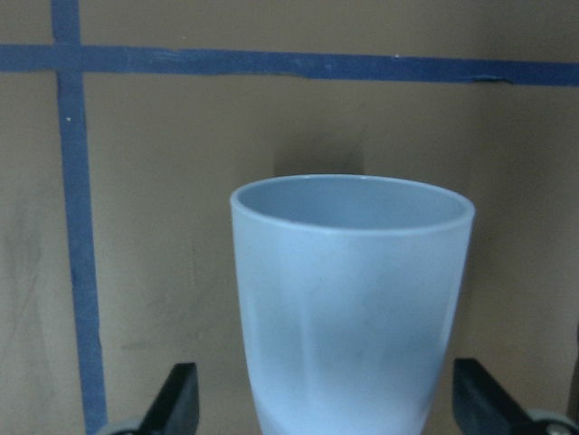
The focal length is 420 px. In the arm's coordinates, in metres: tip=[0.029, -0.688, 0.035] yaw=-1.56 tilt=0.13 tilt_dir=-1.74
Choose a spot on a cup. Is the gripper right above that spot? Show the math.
Cup: at (353, 299)
Going straight down, the gripper lands at: (322, 370)
Error right in the image ≈ 0.003 m
Error up in the image ≈ 0.037 m
Image right, in the arm's axes = (cos(yaw), sin(yaw)) = (cos(-1.56), sin(-1.56)) = (0.011, -1.000)
Image up, in the arm's axes = (-sin(yaw), cos(yaw)) = (1.000, 0.011)
Move = error right × image right + error up × image up = 0.003 × (0.011, -1.000) + 0.037 × (1.000, 0.011) = (0.037, -0.003) m
Target = tip + move = (0.029, -0.688) + (0.037, -0.003) = (0.066, -0.691) m
Length of the move = √(0.037² + (-0.003)²) = 0.037 m
Lined up (within 0.02 m)? 0.037 ≥ 0.02, so no
